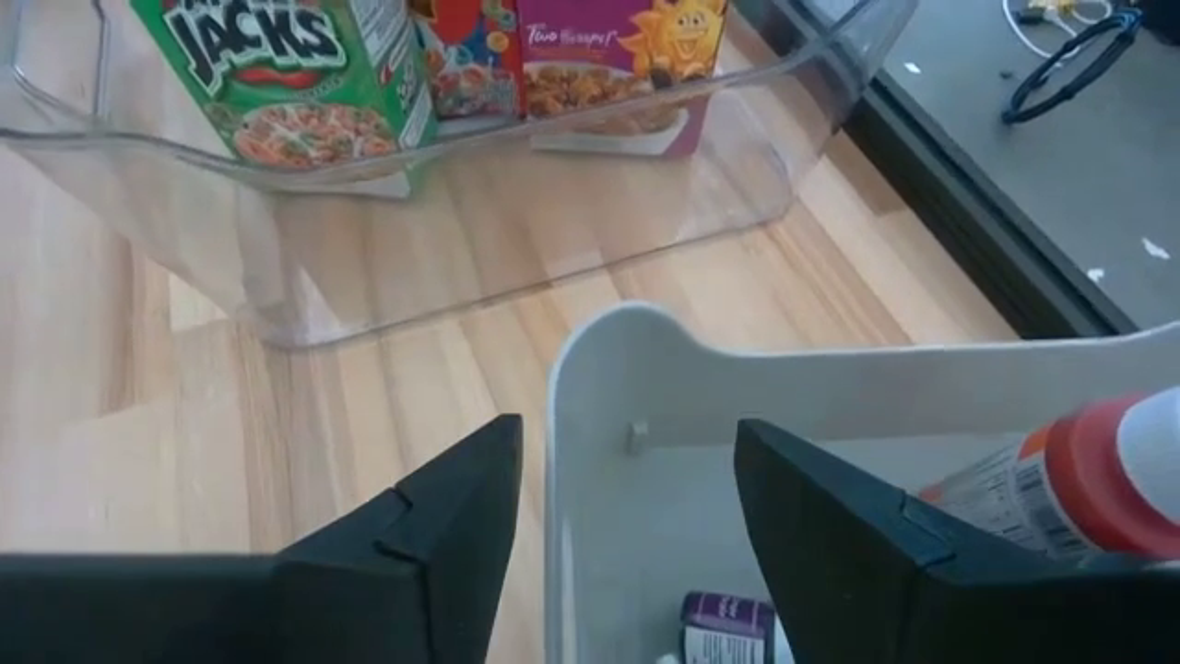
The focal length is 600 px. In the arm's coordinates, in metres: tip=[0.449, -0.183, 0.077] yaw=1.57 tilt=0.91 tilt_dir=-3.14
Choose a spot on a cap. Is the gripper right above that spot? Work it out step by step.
Cap: pixel (1149, 426)
Going straight down, the gripper lands at: (621, 541)
Offset right in the image: about 0.087 m
Offset up in the image: about 0.000 m
Image right, in the arm's axes = (cos(yaw), sin(yaw)) = (cos(1.57), sin(1.57)) = (0.001, 1.000)
Image up, in the arm's axes = (-sin(yaw), cos(yaw)) = (-1.000, 0.001)
Move = offset right * image right + offset up * image up = 0.087 * (0.001, 1.000) + 0.000 * (-1.000, 0.001) = (0.000, 0.087) m
New position = tip + move = (0.449, -0.183) + (0.000, 0.087) = (0.449, -0.096) m
Length of the move = sqrt(0.000^2 + 0.087^2) = 0.087 m
Lined up (within 0.02 m)? 0.087 >= 0.02, so no
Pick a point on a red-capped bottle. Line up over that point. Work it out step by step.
Red-capped bottle: pixel (1075, 495)
Going straight down, the gripper lands at: (621, 541)
Offset right in the image: about 0.083 m
Offset up in the image: about -0.007 m (measured parallel to the ground, though from here the point appears above the landing spot)
Image right, in the arm's axes = (cos(yaw), sin(yaw)) = (cos(1.57), sin(1.57)) = (0.001, 1.000)
Image up, in the arm's axes = (-sin(yaw), cos(yaw)) = (-1.000, 0.001)
Move = offset right * image right + offset up * image up = 0.083 * (0.001, 1.000) + (-0.007) * (-1.000, 0.001) = (0.007, 0.083) m
New position = tip + move = (0.449, -0.183) + (0.007, 0.083) = (0.456, -0.100) m
Length of the move = sqrt(0.007^2 + 0.083^2) = 0.083 m
Lined up already (within 0.02 m)? 0.083 >= 0.02, so no
